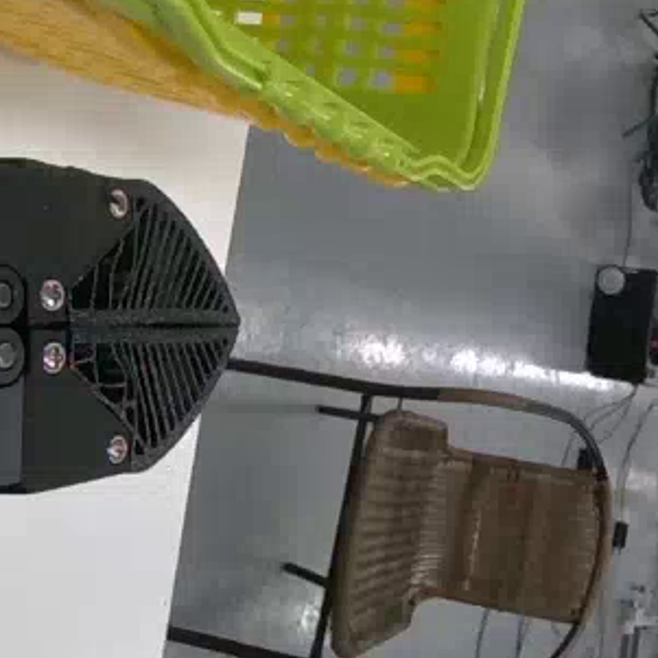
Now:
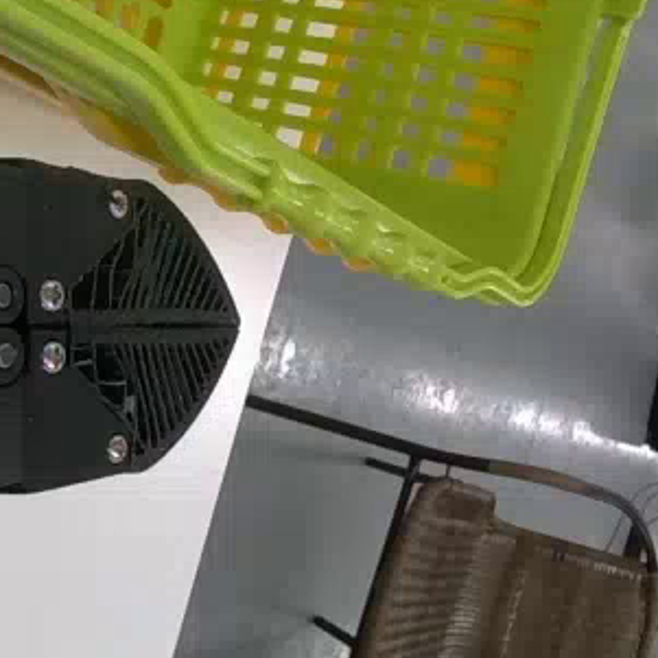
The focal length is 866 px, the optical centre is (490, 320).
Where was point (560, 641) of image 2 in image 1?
[523, 554]
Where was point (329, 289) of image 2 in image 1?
[265, 244]
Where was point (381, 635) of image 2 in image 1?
[355, 564]
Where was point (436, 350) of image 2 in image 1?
[374, 295]
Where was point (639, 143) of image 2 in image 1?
[552, 74]
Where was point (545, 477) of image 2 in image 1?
[494, 399]
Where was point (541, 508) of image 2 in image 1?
[491, 440]
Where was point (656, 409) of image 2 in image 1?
[593, 334]
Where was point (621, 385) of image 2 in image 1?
[558, 316]
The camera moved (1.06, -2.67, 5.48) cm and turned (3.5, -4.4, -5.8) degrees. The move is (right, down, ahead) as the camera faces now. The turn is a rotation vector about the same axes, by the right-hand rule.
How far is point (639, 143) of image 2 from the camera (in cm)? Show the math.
Match in image 1: (552, 74)
Lens distortion: small
Without the rotation = (552, 74) rotated by (-3.5, 4.4, 5.8) degrees = (640, 139)
Parallax in y = 139 − 143 = -4 px, too small to triangulate
Depth by eye ≈ 340.8 cm
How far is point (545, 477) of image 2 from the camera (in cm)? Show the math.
Match in image 1: (494, 399)
Lens distortion: small
Without the rotation = (494, 399) rotated by (-3.5, 4.4, 5.8) degrees = (550, 456)
Parallax in y = 456 − 477 = -21 px
Pixels from centre = 456 − 320 = 136 px
Depth = (focal length × move down − pixels from centre × move ahead) / parallax = (866 × (-2.67) − 136 × 5.48) / (-21) = (-2312.22 − 745.28) / (-21) = -3057.5 / (-21) = 145.6 cm
